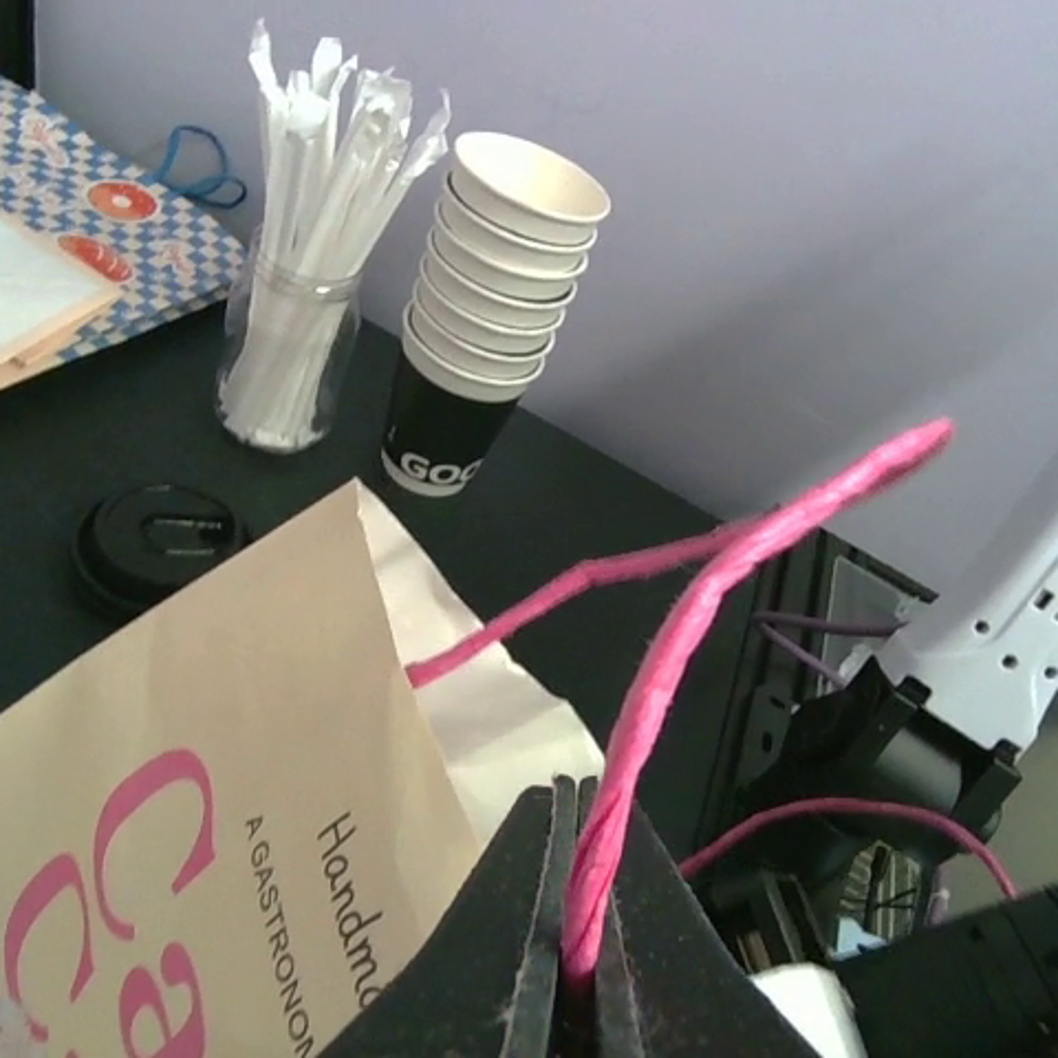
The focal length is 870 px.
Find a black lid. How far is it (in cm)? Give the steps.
Position in the image: (150, 538)
Edges: (80, 585), (215, 498)
Span in the image = √((215 − 80)² + (585 − 498)²) = 161 px
True span ≈ 7.8 cm
Distance = focal length × true span ÷ span in the image = 870 × 7.8 ÷ 161 = 42.1 cm
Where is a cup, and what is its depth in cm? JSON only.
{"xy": [448, 413], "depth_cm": 51.6}
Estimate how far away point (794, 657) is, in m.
0.60
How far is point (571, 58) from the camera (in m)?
0.58
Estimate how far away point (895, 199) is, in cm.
57.1
